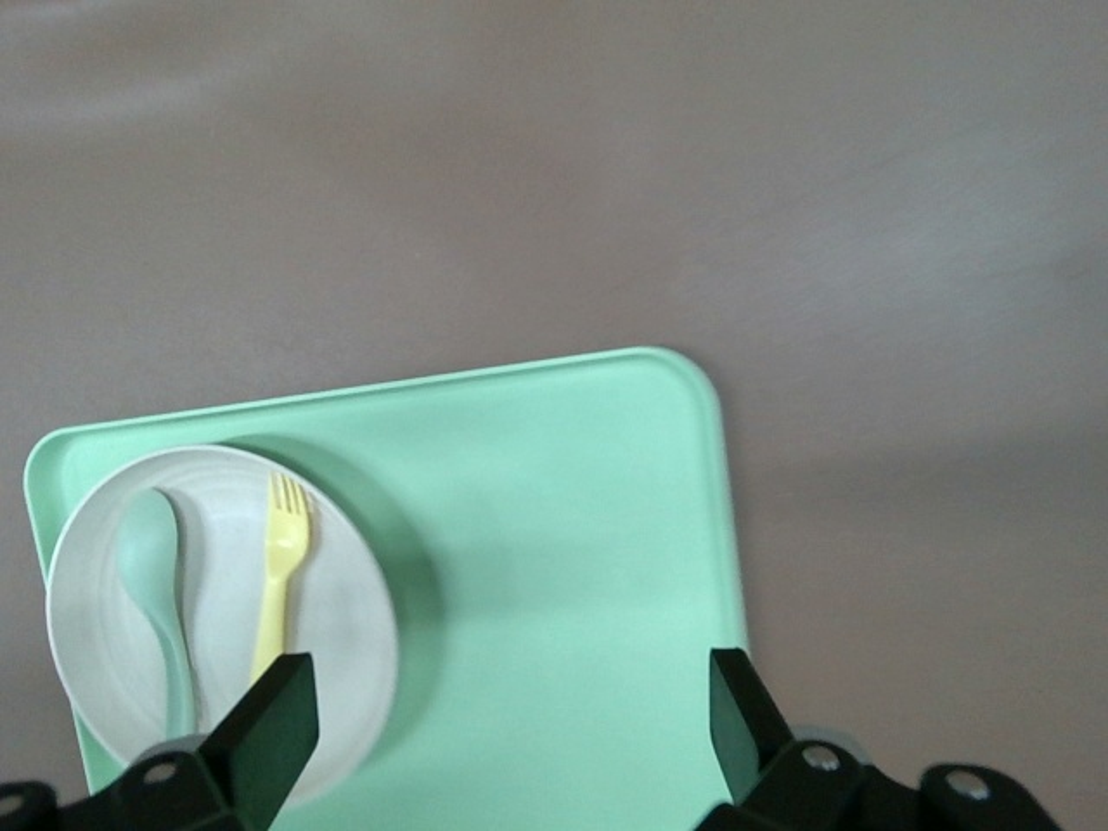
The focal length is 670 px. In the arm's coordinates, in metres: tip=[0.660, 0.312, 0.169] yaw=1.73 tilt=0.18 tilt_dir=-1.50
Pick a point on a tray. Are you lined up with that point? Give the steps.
Tray: at (541, 506)
Spot straight below the gripper: (595, 505)
Offset right in the picture ≈ -0.028 m
Offset up in the picture ≈ -0.002 m
Picture right, in the arm's axes = (cos(yaw), sin(yaw)) = (cos(1.73), sin(1.73)) = (-0.159, 0.987)
Picture up, in the arm's axes = (-sin(yaw), cos(yaw)) = (-0.987, -0.159)
Move = offset right · picture right + offset up · picture up = -0.028 · (-0.159, 0.987) + (-0.002) · (-0.987, -0.159) = (0.006, -0.027) m
Goal = tip + move = (0.660, 0.312) + (0.006, -0.027) = (0.666, 0.285) m
Length of the move = √(0.006² + (-0.027)²) = 0.028 m
Lined up (within 0.02 m)? 0.028 ≥ 0.02, so no
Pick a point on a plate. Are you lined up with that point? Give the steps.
Plate: at (106, 650)
Spot straight below the gripper: (595, 505)
Offset right in the picture ≈ -0.266 m
Offset up in the picture ≈ -0.084 m
Picture right, in the arm's axes = (cos(yaw), sin(yaw)) = (cos(1.73), sin(1.73)) = (-0.159, 0.987)
Picture up, in the arm's axes = (-sin(yaw), cos(yaw)) = (-0.987, -0.159)
Move = offset right · picture right + offset up · picture up = -0.266 · (-0.159, 0.987) + (-0.084) · (-0.987, -0.159) = (0.125, -0.249) m
Goal = tip + move = (0.660, 0.312) + (0.125, -0.249) = (0.785, 0.063) m
Length of the move = √(0.125² + (-0.249)²) = 0.279 m
Lined up (within 0.02 m)? 0.279 ≥ 0.02, so no
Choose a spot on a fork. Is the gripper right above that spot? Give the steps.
Fork: at (289, 509)
Spot straight below the gripper: (595, 505)
Offset right in the picture ≈ -0.158 m
Offset up in the picture ≈ -0.005 m
Picture right, in the arm's axes = (cos(yaw), sin(yaw)) = (cos(1.73), sin(1.73)) = (-0.159, 0.987)
Picture up, in the arm's axes = (-sin(yaw), cos(yaw)) = (-0.987, -0.159)
Move = offset right · picture right + offset up · picture up = -0.158 · (-0.159, 0.987) + (-0.005) · (-0.987, -0.159) = (0.030, -0.155) m
Goal = tip + move = (0.660, 0.312) + (0.030, -0.155) = (0.690, 0.157) m
Length of the move = √(0.030² + (-0.155)²) = 0.158 m
Lined up (within 0.02 m)? 0.158 ≥ 0.02, so no
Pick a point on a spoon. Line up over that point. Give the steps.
Spoon: at (144, 544)
Spot straight below the gripper: (595, 505)
Offset right in the picture ≈ -0.236 m
Offset up in the picture ≈ -0.023 m
Picture right, in the arm's axes = (cos(yaw), sin(yaw)) = (cos(1.73), sin(1.73)) = (-0.159, 0.987)
Picture up, in the arm's axes = (-sin(yaw), cos(yaw)) = (-0.987, -0.159)
Move = offset right · picture right + offset up · picture up = -0.236 · (-0.159, 0.987) + (-0.023) · (-0.987, -0.159) = (0.060, -0.229) m
Goal = tip + move = (0.660, 0.312) + (0.060, -0.229) = (0.720, 0.083) m
Length of the move = √(0.060² + (-0.229)²) = 0.237 m
Lined up before the move (within 0.02 m)? 0.237 ≥ 0.02, so no
